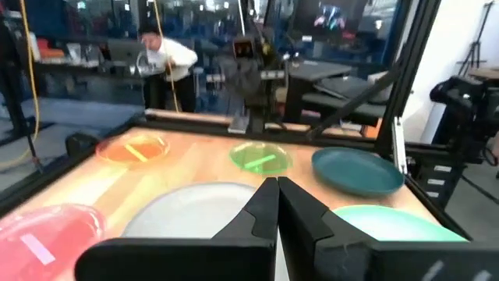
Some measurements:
best vertical move in the frame to get closer to the grey plate located at [189, 213]: down
The position of the grey plate located at [189, 213], relative to the pink plate located at [47, 235] in the camera's left/right, up/down and forward/back directions, is 18.2 centimetres right, 1.5 centimetres up and 5.9 centimetres forward.
